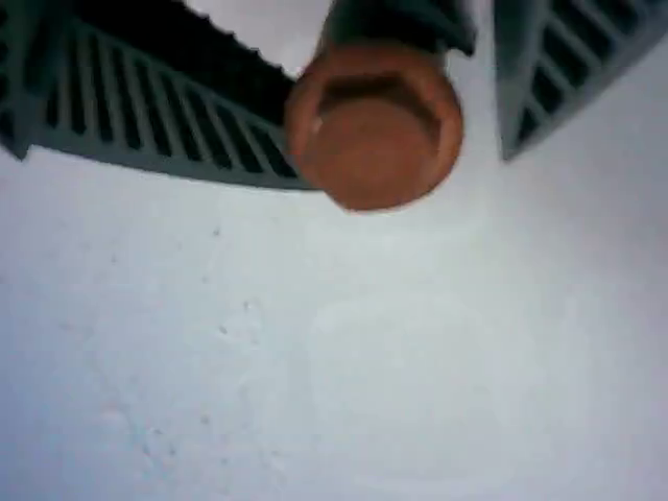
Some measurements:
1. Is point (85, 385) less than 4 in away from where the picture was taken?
No
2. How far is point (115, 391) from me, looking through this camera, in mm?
209 mm.
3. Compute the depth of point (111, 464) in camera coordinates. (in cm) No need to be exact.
About 20 cm.
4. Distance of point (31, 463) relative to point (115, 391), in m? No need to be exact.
~0.04 m
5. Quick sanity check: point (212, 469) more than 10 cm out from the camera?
Yes
